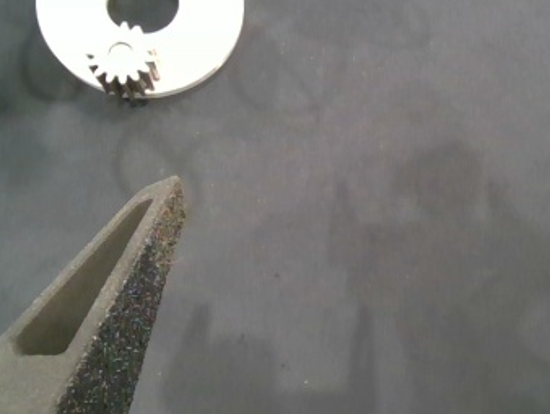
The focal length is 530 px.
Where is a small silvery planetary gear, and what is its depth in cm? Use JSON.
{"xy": [124, 64], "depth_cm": 34.5}
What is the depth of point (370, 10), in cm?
40.0
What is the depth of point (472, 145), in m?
0.390
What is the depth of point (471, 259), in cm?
37.3
